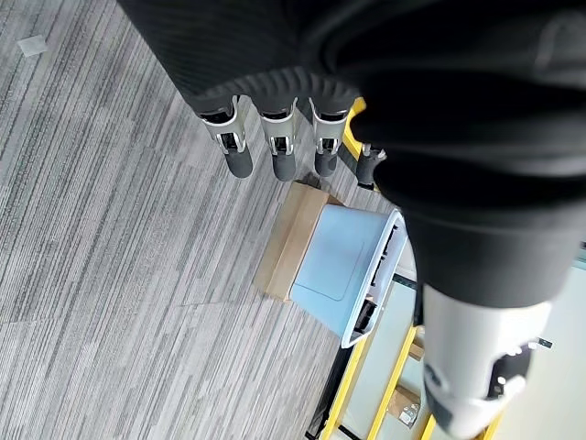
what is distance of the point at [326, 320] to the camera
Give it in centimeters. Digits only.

87.1

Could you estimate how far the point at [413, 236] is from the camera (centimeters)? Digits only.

6.9

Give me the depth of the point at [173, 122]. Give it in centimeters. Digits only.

58.5

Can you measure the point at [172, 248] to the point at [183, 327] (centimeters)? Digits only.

25.2

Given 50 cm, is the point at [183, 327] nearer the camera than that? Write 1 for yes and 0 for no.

0

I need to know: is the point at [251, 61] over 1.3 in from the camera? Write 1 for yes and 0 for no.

1

